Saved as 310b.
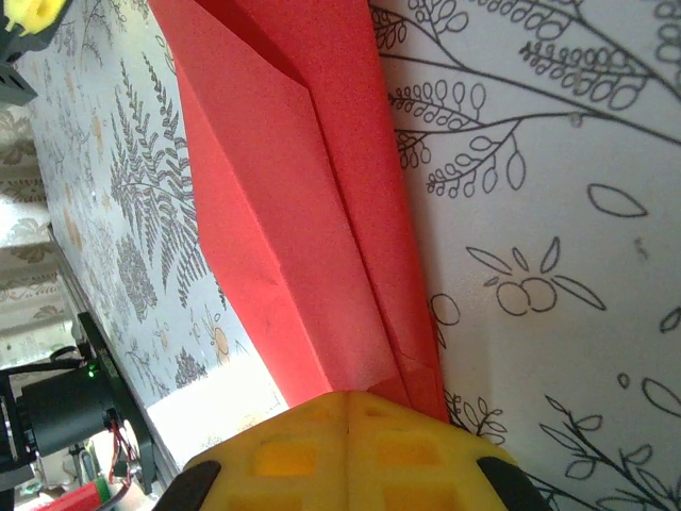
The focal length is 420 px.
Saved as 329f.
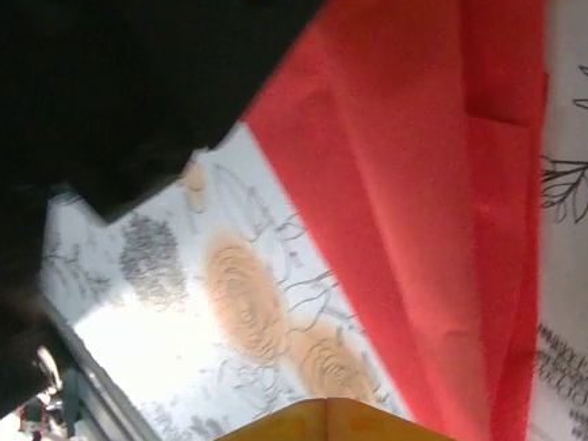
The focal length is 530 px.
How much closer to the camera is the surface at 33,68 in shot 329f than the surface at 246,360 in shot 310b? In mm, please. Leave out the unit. 69
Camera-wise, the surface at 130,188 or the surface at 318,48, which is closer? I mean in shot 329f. surface at 130,188
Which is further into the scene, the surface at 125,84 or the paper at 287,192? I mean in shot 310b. surface at 125,84
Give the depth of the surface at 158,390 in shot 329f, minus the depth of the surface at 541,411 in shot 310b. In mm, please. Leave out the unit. 177
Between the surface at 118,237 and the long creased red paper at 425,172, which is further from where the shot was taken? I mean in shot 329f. surface at 118,237
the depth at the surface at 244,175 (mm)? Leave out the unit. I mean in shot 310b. 91
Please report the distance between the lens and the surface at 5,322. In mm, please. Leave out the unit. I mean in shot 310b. 585
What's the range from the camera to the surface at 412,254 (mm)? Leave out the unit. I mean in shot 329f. 105
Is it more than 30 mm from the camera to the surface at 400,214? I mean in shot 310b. yes
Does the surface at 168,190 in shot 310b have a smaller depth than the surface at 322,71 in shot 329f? no
